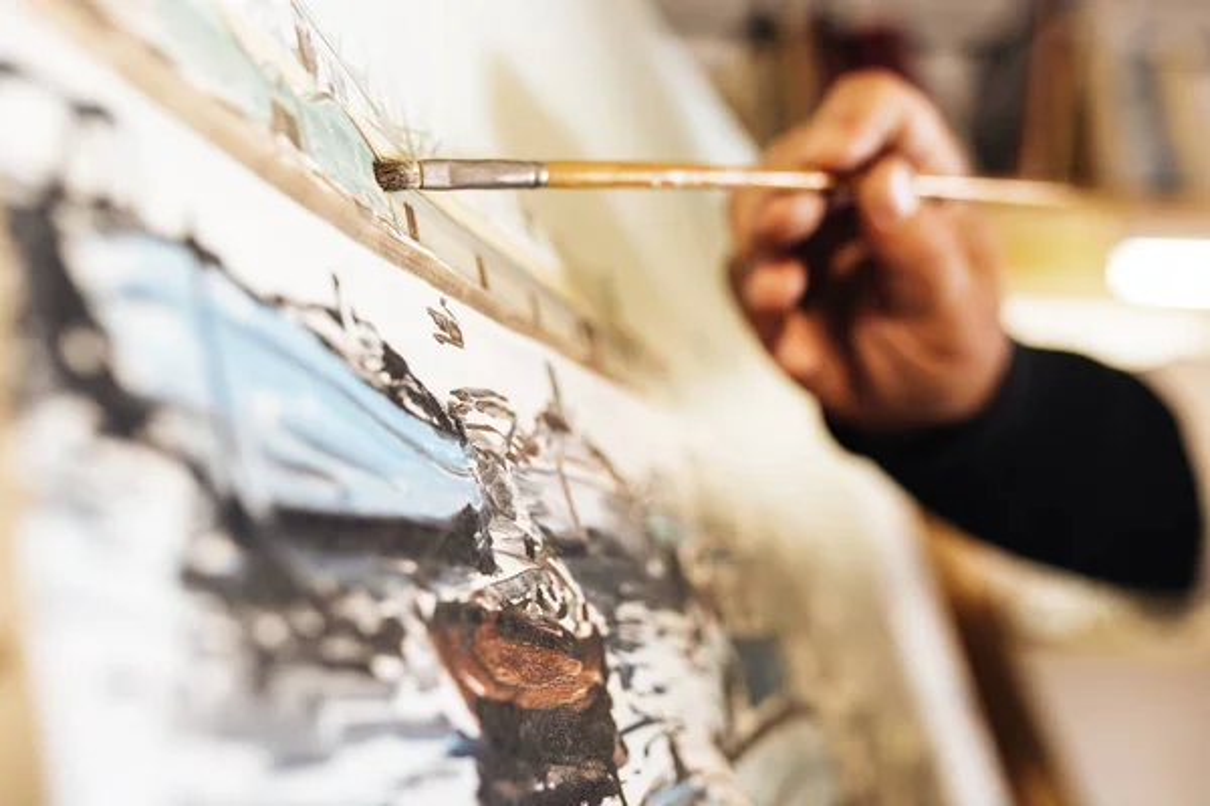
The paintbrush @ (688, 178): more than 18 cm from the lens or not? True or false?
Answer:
True
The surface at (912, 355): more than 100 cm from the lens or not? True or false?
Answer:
False
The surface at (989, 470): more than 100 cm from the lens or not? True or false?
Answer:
False
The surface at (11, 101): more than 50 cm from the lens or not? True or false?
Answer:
False
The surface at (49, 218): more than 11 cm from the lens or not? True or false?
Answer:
True
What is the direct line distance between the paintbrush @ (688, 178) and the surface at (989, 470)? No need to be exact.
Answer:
It's about 0.22 m.
